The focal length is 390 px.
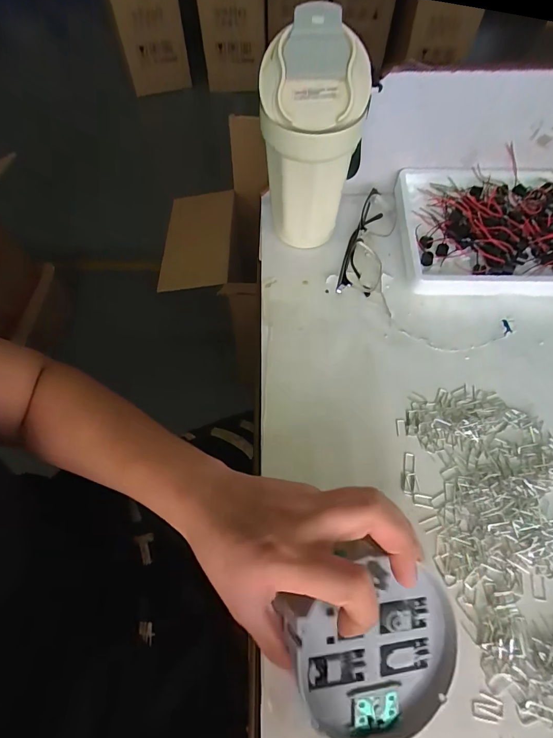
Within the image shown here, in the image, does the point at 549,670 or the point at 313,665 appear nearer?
the point at 313,665

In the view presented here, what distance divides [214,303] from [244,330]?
6.40 inches

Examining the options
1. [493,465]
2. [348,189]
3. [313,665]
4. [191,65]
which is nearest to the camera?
[313,665]

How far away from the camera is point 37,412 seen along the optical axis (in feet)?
1.036

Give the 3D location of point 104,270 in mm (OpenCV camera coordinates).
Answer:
(-614, -350, 1394)

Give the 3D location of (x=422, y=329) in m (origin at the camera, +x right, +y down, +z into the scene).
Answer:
(0.142, -0.038, 0.378)

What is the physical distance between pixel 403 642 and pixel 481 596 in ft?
0.246

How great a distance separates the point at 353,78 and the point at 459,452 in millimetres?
316

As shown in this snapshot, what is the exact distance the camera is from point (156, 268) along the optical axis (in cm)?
132.7

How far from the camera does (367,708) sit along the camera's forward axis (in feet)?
0.748

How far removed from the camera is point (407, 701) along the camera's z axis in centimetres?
23.5

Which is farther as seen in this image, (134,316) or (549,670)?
(134,316)

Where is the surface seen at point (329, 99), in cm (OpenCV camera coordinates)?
(4.2, -21.7, 31.6)

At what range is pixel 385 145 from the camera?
0.413 meters

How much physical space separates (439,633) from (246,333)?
1.331 m

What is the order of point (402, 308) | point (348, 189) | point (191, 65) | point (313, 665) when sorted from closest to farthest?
1. point (313, 665)
2. point (402, 308)
3. point (348, 189)
4. point (191, 65)

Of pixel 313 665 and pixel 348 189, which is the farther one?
pixel 348 189

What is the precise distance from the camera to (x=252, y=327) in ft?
4.917

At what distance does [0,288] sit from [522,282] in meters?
1.123

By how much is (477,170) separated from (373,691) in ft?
1.619

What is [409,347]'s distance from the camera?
373 mm

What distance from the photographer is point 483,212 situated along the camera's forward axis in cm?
40.2

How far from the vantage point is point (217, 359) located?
1614 mm
